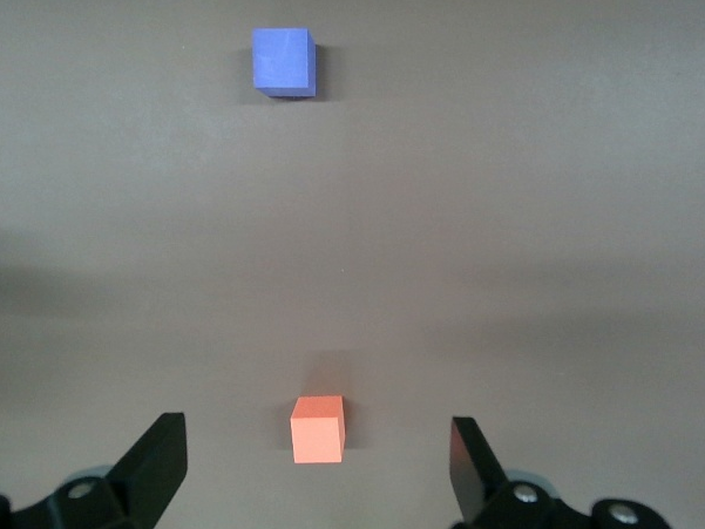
Verify: the orange block at pixel (318,429) has smaller depth from the camera than the purple block at pixel (283,62). Return a boolean.
false
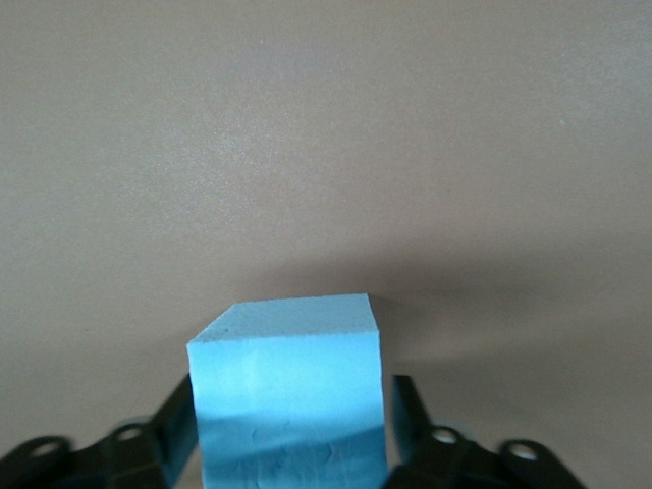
Verify: the surface at (210,293) has smaller depth from the camera than the surface at (351,470). Return a boolean.
false
